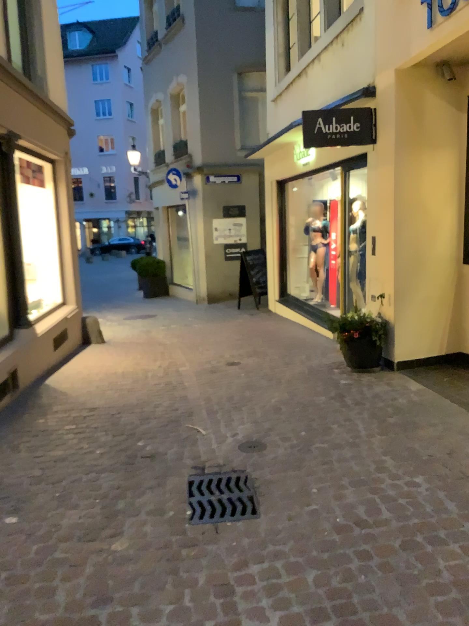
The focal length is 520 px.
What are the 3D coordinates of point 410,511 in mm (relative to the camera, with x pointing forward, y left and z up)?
(2582, -873, -1010)

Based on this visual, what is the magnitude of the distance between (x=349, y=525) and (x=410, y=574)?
422 mm

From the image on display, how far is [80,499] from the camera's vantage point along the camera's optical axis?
2.87 meters

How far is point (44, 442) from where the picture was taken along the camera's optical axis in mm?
3707

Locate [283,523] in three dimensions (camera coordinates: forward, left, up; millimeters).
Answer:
(2578, -246, -1069)

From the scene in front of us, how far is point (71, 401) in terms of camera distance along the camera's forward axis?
15.4ft

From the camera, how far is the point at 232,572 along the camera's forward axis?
2203 mm

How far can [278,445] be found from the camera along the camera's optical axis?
140 inches

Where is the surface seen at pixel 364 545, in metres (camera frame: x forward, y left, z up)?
(2.33, -0.58, -1.06)

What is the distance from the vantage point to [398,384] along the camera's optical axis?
470 centimetres

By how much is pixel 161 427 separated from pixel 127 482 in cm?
91

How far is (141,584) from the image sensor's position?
2127 millimetres

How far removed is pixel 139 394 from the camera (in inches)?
192

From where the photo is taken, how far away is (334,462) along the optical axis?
3221 mm

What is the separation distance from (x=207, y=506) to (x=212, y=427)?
3.79ft

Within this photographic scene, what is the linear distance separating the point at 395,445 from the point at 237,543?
1424 mm
